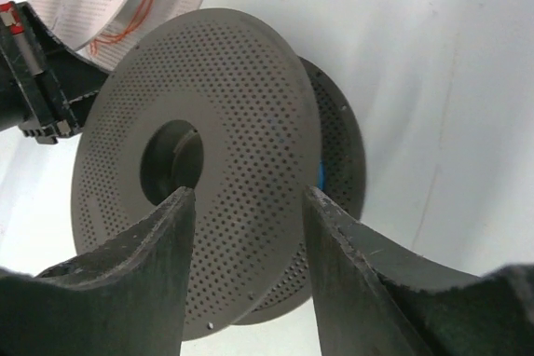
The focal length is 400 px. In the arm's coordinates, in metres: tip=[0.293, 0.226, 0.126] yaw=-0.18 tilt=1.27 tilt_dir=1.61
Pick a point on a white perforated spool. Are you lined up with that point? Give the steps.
White perforated spool: at (76, 6)
Spot straight below the gripper: (358, 226)
Gap right in the picture ≈ -0.206 m
Gap up in the picture ≈ 0.198 m
Picture right, in the arm's axes = (cos(yaw), sin(yaw)) = (cos(-0.18), sin(-0.18)) = (0.984, -0.179)
Picture up, in the arm's axes = (-sin(yaw), cos(yaw)) = (0.179, 0.984)
Move = gap right × picture right + gap up × picture up = -0.206 × (0.984, -0.179) + 0.198 × (0.179, 0.984) = (-0.167, 0.232) m
Target = tip + move = (0.293, 0.226) + (-0.167, 0.232) = (0.126, 0.458) m
Length of the move = √((-0.167)² + 0.232²) = 0.286 m
Lined up (within 0.02 m)? 0.286 ≥ 0.02, so no
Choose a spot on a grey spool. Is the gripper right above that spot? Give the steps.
Grey spool: at (206, 101)
Spot straight below the gripper: (358, 226)
Gap right in the picture ≈ -0.060 m
Gap up in the picture ≈ 0.070 m
Picture right, in the arm's axes = (cos(yaw), sin(yaw)) = (cos(-0.18), sin(-0.18)) = (0.984, -0.179)
Picture up, in the arm's axes = (-sin(yaw), cos(yaw)) = (0.179, 0.984)
Move = gap right × picture right + gap up × picture up = -0.060 × (0.984, -0.179) + 0.070 × (0.179, 0.984) = (-0.047, 0.080) m
Target = tip + move = (0.293, 0.226) + (-0.047, 0.080) = (0.246, 0.306) m
Length of the move = √((-0.047)² + 0.080²) = 0.093 m
Lined up (within 0.02 m)? 0.093 ≥ 0.02, so no
